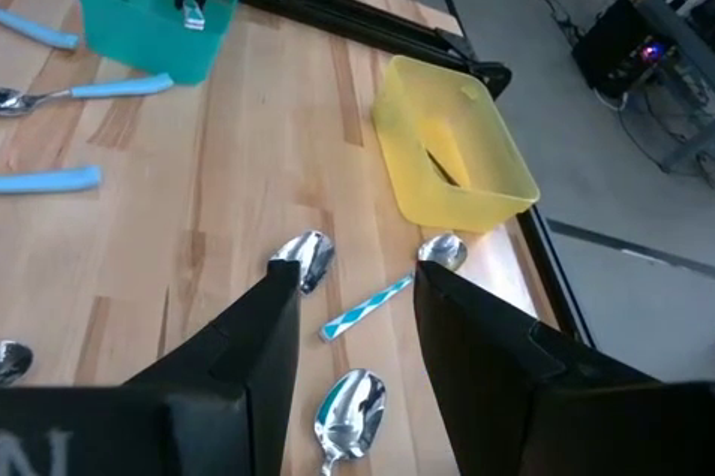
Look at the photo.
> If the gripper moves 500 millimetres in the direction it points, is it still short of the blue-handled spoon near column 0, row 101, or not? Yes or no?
no
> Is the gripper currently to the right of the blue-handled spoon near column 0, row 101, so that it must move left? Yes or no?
yes
